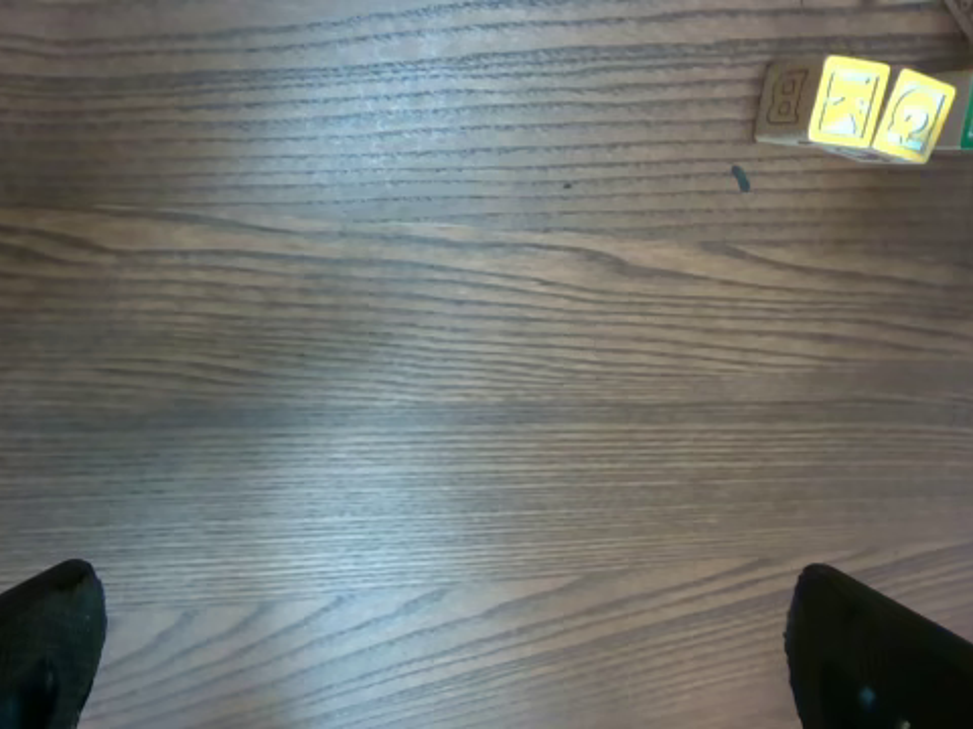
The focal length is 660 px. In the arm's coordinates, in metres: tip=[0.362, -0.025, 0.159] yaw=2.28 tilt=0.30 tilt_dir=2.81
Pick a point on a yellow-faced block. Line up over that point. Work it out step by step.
Yellow-faced block: pixel (923, 100)
Spot straight below the gripper: (322, 324)
Gap right in the picture ≈ 0.230 m
Gap up in the picture ≈ 0.083 m
Picture right, in the arm's axes = (cos(yaw), sin(yaw)) = (cos(2.28), sin(2.28)) = (-0.651, 0.759)
Picture up, in the arm's axes = (-sin(yaw), cos(yaw)) = (-0.759, -0.651)
Move = gap right · picture right + gap up · picture up = 0.230 · (-0.651, 0.759) + 0.083 · (-0.759, -0.651) = (-0.213, 0.121) m
Goal = tip + move = (0.362, -0.025) + (-0.213, 0.121) = (0.149, 0.096) m
Length of the move = √((-0.213)² + 0.121²) = 0.245 m
Lined up already (within 0.02 m)? 0.245 ≥ 0.02, so no
